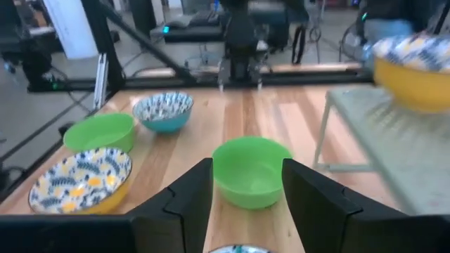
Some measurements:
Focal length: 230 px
Operator: the 3d offset from hand to the green bowl seen at (250,169) in hand frame
In inches, please.
Robot: Right by 1.1 inches, down by 5.4 inches, forward by 9.1 inches
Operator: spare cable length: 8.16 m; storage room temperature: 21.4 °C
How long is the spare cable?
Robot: 8.16 m
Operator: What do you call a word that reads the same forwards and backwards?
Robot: It is called a palindrome.
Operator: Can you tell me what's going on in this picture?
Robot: A black gripper is positioned over a wooden tabletop with several plain and patterned bowls on it, with a gray stand to the right and lab-like equipment in the background.
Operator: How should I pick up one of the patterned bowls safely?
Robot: Grip the rim gently and keep it level.
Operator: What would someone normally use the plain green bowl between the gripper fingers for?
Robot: It is normally used for holding or serving food.
